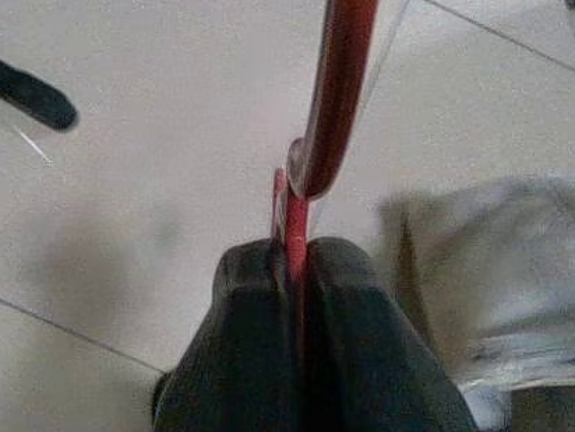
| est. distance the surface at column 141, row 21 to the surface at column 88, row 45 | 2.7 inches |
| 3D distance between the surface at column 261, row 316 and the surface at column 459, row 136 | 26.8 inches |
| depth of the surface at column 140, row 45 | 25.8 inches |
